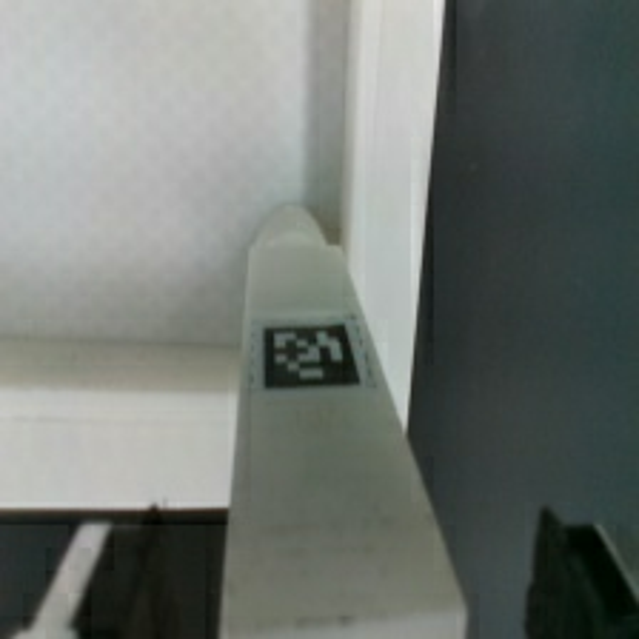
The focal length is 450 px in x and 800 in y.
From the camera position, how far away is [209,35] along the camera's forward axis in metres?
0.168

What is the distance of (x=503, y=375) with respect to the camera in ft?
0.696

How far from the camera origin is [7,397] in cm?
15.9

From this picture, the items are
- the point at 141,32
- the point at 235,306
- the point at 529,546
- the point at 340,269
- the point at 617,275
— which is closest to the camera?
the point at 340,269

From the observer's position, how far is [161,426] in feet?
0.549

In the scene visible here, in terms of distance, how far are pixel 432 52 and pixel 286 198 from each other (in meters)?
0.064

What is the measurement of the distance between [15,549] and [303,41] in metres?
0.176

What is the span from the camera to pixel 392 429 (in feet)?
0.296

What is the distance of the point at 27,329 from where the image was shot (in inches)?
7.09

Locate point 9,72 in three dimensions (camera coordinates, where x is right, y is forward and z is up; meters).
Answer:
(-0.113, 0.162, 0.049)

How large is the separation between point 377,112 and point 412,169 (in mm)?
17

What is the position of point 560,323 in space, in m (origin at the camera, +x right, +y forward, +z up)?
(0.110, 0.211, -0.002)

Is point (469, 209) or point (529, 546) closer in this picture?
point (469, 209)

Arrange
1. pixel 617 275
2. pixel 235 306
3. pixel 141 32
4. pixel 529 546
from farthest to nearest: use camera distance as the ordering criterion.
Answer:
pixel 529 546 > pixel 617 275 > pixel 235 306 > pixel 141 32

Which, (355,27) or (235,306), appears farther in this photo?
(235,306)

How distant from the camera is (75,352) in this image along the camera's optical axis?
178 mm

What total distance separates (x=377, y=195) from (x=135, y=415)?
9.9 centimetres

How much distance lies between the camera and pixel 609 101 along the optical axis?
193 mm

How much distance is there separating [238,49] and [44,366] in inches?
3.89

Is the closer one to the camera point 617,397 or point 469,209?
point 469,209

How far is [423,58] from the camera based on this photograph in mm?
153

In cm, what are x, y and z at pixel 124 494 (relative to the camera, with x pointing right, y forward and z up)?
(-7.5, 16.9, -3.8)
